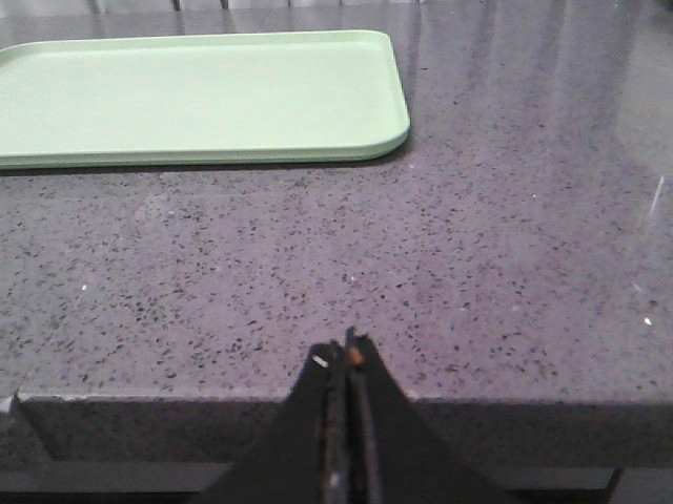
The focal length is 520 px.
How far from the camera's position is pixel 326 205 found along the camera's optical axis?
0.885 feet

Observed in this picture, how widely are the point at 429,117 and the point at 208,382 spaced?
253mm

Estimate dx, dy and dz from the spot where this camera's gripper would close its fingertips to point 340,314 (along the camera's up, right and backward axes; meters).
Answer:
(0.003, 0.000, -0.085)

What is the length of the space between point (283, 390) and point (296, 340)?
0.02 meters

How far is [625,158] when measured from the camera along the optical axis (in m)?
0.30

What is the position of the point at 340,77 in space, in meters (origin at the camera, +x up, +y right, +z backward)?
(0.136, 0.006, -0.432)

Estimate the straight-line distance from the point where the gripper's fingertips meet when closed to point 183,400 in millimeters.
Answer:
80

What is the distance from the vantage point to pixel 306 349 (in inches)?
7.39

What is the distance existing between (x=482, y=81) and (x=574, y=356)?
0.957ft

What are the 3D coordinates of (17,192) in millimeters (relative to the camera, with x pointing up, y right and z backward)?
(27, -179, -296)

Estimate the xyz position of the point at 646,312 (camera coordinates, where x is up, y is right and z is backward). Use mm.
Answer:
(-27, 117, -196)

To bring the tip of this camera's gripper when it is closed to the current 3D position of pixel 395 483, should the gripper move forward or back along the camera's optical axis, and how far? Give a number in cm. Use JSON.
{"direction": "back", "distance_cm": 5.3}

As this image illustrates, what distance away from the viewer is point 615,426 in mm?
168

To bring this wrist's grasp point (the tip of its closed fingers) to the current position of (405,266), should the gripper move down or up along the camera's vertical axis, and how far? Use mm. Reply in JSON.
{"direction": "up", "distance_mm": 20}

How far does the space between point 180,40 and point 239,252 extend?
0.35m

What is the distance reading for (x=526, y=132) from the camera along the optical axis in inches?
13.05

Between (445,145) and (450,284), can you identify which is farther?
(445,145)

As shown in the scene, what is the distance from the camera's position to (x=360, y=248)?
0.778ft

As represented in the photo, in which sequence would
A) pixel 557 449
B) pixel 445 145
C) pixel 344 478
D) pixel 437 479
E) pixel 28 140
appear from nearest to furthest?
1. pixel 437 479
2. pixel 344 478
3. pixel 557 449
4. pixel 445 145
5. pixel 28 140

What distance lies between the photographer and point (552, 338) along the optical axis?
18.7 cm

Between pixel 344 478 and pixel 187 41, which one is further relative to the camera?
pixel 187 41

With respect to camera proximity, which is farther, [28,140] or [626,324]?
[28,140]

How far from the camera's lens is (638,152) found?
30.1cm

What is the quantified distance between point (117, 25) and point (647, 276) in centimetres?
64.7

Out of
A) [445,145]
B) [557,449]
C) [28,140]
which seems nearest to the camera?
[557,449]

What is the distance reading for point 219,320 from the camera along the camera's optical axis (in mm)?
202

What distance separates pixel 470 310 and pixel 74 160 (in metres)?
0.24
